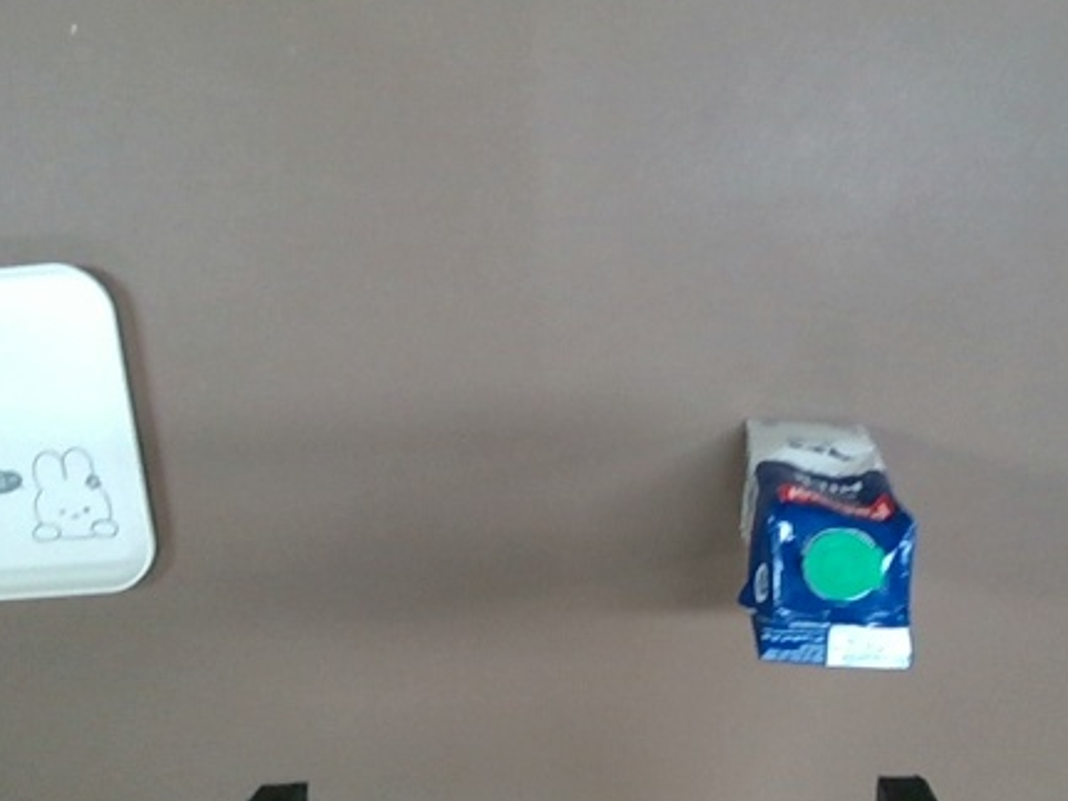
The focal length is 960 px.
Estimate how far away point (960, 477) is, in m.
0.625
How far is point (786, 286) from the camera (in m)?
0.607
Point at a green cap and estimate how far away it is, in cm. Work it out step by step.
Pixel: (841, 564)
Endpoints: (804, 565), (883, 565)
Span in pixels = 883 − 804 = 79 px
Real span ≈ 3.5 cm
Distance = focal length × real span / span in pixels = 960 × 3.5 / 79 = 42.5 cm
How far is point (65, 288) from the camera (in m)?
0.614
